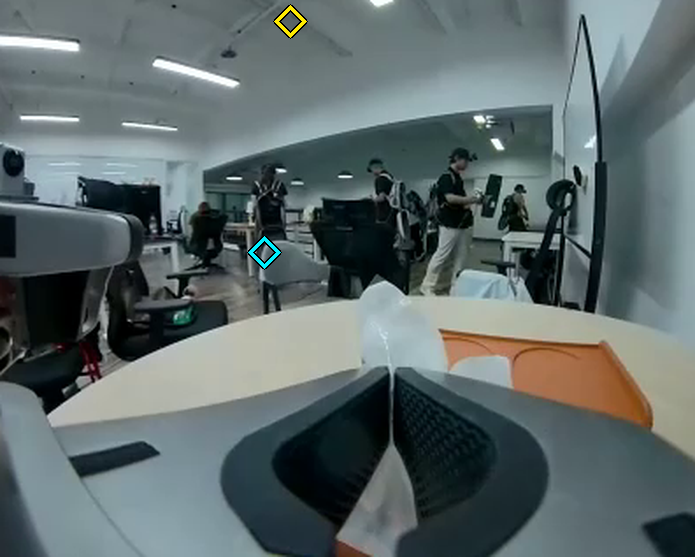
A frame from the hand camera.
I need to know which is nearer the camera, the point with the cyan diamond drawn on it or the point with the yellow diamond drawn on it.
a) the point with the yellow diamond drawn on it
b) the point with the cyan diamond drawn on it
b
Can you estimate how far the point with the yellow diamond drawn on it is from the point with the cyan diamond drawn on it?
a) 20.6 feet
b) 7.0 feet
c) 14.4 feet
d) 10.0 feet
d
